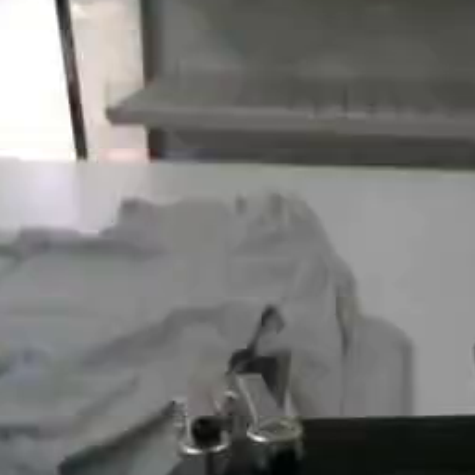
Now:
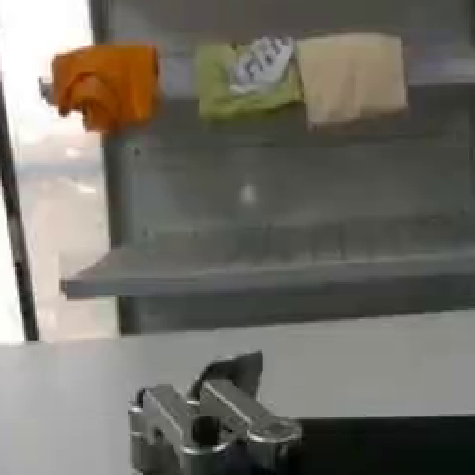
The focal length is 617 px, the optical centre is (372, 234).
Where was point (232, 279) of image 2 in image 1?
[268, 122]
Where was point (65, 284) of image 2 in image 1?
[110, 112]
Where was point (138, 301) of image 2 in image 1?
[168, 129]
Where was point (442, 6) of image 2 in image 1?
out of view
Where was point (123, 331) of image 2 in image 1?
[152, 155]
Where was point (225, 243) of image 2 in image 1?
[257, 87]
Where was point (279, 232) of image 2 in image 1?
[308, 82]
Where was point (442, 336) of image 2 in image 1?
out of view
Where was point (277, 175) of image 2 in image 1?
[310, 24]
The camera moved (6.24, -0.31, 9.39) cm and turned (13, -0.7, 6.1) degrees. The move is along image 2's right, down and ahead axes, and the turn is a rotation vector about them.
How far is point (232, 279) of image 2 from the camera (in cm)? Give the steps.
Match in image 1: (268, 122)
Lens distortion: small
With the camera's turn undone = (268, 122) rotated by (-13, 0.7, -6.1) degrees = (273, 274)
Parallax in x = 273 - 232 = 41 px
Pixels from centre = 273 - 372 = -99 px
Depth = (focal length * move right - pixels from centre * move ahead) / parallax = (617 * 6.24 - (-99) * 9.39) / 41 = (3850.08 - (-929.61)) / 41 = 4779.69 / 41 = 116.6 cm
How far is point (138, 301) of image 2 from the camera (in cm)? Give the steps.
Match in image 1: (168, 129)
Lens distortion: small
With the camera's turn undone = (168, 129) rotated by (-13, 0.7, -6.1) degrees = (176, 291)
Parallax in x = 176 - 138 = 38 px
Pixels from centre = 176 - 372 = -196 px
Depth = (focal length * move right - pixels from centre * move ahead) / parallax = (617 * 6.24 - (-196) * 9.39) / 38 = (3850.08 - (-1840.44)) / 38 = 5690.52 / 38 = 149.8 cm
